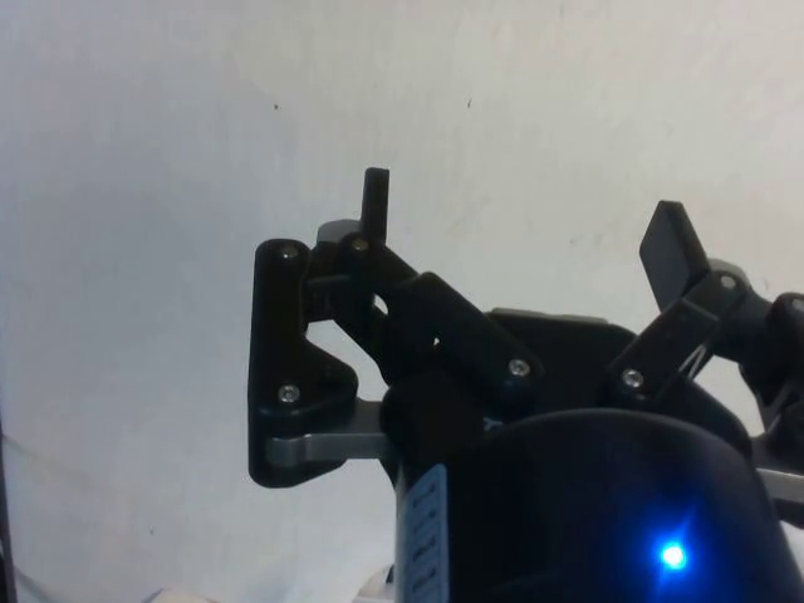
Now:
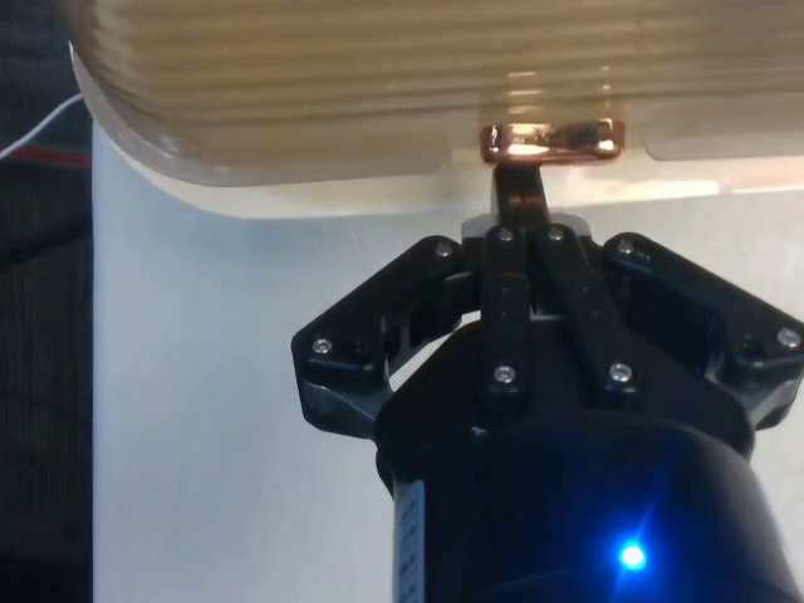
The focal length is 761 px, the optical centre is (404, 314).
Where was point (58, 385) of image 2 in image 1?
out of view
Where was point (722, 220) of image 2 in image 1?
out of view
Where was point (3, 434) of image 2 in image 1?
out of view
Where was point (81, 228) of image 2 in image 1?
out of view
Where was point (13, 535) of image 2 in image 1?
out of view
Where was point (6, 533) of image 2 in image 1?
out of view
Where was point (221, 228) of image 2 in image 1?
out of view
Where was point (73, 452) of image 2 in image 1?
out of view
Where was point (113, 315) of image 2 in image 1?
out of view
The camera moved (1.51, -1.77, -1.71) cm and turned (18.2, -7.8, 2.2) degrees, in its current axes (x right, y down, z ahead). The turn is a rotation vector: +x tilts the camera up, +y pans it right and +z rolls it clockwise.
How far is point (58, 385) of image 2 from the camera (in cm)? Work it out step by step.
In image 1: out of view, so can't triangulate
Depth by eye ≈ 140.2 cm
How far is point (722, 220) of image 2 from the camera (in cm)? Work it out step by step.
In image 1: out of view, so can't triangulate
Depth by eye ≈ 45.7 cm
